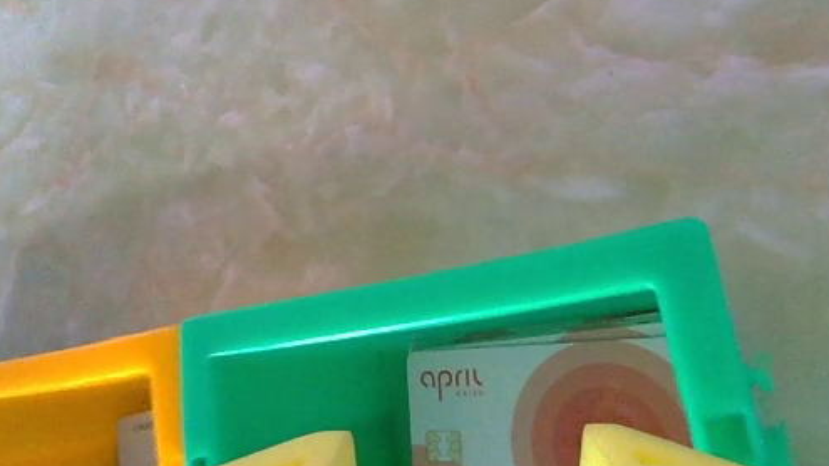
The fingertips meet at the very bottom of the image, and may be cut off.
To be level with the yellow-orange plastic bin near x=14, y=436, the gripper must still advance 9.6cm.
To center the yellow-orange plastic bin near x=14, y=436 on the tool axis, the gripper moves 15.1cm left and 9.1cm down.
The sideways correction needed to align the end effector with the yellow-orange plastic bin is 15.1cm left.
